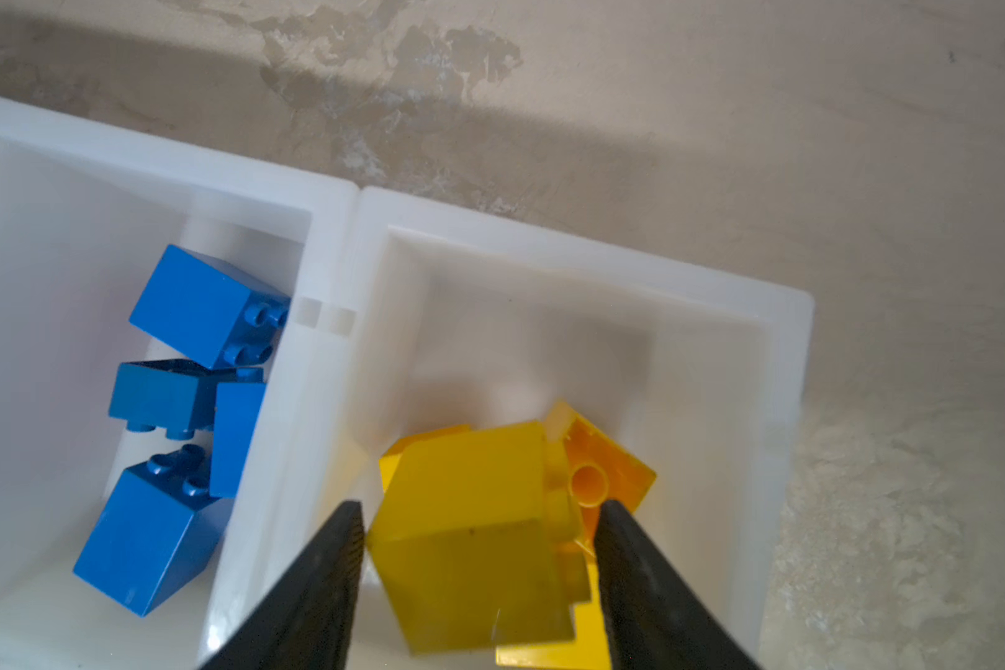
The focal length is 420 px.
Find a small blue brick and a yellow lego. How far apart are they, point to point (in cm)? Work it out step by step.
Small blue brick: at (162, 521), depth ≈ 15.4 cm
Yellow lego: at (481, 565), depth ≈ 8.8 cm
Difference across the image ≈ 12.0 cm
Depth difference = 15.4 − 8.8 = 6.6 cm
Distance = √(difference across the image² + depth difference²) = √(12.0² + 6.6²) = 13.7 cm
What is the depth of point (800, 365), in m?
0.104
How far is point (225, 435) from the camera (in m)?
0.157
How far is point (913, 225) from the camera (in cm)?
18.2
